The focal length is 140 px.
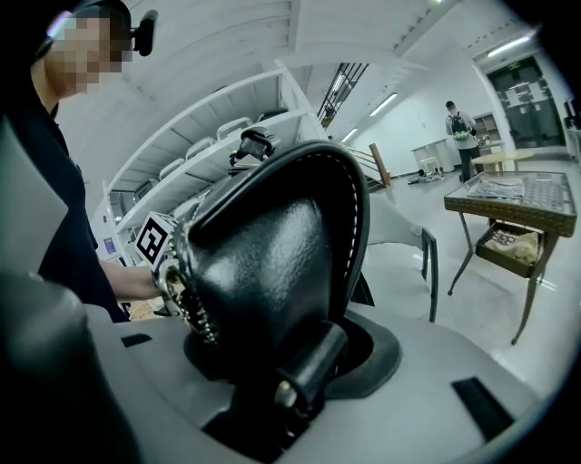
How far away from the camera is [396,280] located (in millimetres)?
488

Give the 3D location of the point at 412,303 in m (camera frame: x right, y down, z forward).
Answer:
(0.418, 0.254, 0.353)

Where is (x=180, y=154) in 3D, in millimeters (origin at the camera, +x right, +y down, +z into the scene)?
(-1145, -778, 1062)

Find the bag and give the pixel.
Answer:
[272,281]

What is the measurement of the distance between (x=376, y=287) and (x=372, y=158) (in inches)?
175.46

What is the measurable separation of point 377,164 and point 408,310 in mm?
4417

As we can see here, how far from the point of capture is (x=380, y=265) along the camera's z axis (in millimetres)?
639

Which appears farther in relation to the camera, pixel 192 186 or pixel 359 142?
pixel 359 142

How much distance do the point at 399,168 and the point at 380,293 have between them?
4660 mm

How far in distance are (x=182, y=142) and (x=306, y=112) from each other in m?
1.135

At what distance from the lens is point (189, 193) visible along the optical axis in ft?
3.910

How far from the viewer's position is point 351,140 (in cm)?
460.6

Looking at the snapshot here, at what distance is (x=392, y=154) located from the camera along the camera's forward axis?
3.394 meters

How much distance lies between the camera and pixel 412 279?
0.441 meters

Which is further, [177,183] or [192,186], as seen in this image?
[192,186]

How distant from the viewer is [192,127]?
853 mm

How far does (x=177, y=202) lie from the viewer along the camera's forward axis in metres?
1.216

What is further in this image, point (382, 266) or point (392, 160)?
point (392, 160)
